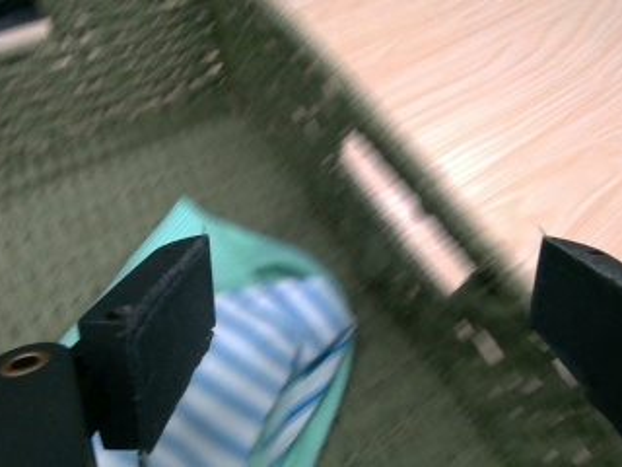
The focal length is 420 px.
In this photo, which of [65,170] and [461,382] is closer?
[461,382]

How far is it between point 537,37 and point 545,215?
0.647 feet

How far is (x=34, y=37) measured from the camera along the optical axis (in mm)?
239

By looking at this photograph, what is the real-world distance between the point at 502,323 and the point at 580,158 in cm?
23.0

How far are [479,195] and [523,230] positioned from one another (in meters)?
0.037

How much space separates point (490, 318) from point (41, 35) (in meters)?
0.269

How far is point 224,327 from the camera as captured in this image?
22.1cm

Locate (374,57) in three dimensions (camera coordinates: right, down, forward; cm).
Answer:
(5.3, -14.6, 34.8)

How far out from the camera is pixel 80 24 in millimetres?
241

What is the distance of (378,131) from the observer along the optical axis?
5.98 inches

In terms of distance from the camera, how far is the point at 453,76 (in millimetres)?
342

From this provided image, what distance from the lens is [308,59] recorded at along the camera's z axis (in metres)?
0.174

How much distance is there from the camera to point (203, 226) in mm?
260

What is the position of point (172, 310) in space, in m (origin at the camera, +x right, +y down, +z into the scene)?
(-0.024, 0.014, 0.076)

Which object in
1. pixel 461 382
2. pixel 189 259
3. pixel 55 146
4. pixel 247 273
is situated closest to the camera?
pixel 189 259

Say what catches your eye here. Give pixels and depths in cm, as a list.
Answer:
- cloth [255,341]: 21.8 cm
- basket wall [391,292]: 21.8 cm

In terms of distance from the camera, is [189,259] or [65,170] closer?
[189,259]

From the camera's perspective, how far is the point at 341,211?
226 mm
